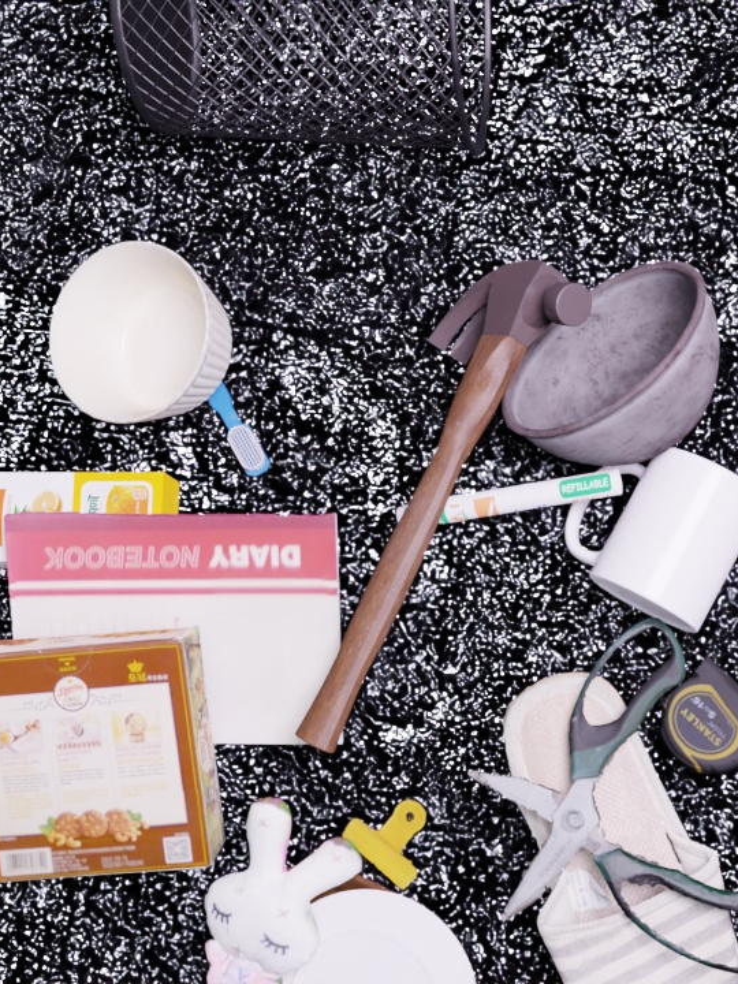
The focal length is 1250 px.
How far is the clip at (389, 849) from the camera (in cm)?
78.3
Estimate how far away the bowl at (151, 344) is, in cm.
81.0
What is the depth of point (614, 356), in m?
0.74
